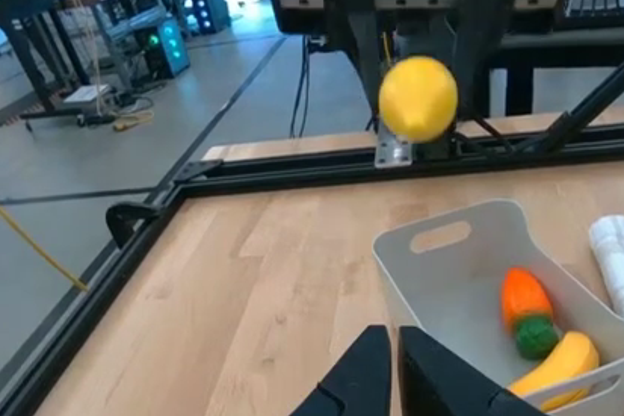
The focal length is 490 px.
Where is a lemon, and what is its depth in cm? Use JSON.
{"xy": [419, 93], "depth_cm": 25.5}
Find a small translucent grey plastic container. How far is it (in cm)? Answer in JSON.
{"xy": [443, 282], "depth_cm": 44.5}
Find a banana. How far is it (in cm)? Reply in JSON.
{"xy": [574, 357], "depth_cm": 34.1}
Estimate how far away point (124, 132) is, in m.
3.638
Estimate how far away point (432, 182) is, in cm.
64.3
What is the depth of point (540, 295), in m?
0.393
